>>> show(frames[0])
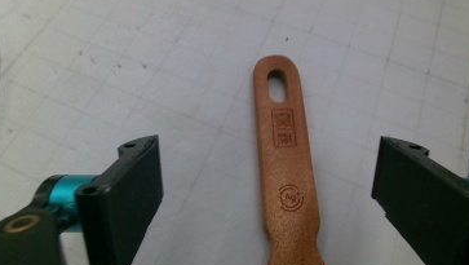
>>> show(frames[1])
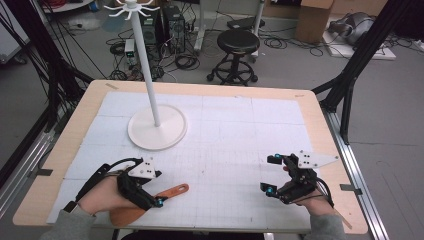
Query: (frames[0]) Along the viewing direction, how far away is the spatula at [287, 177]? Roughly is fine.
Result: 5 in.
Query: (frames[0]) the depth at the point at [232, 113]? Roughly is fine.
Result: 6 in.
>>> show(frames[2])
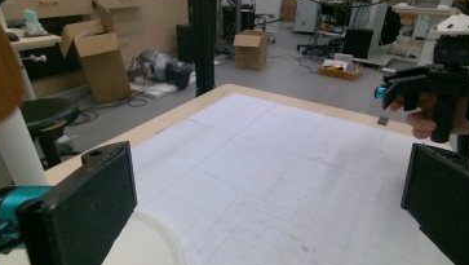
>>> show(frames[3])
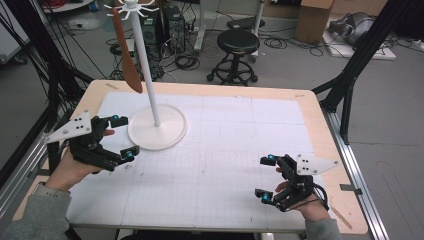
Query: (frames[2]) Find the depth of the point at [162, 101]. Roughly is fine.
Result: 96 in.
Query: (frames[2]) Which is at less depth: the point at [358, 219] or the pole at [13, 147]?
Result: The pole at [13, 147].
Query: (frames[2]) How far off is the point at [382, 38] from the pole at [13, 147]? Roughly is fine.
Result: 183 in.
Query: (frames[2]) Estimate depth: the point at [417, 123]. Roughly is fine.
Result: 16 in.
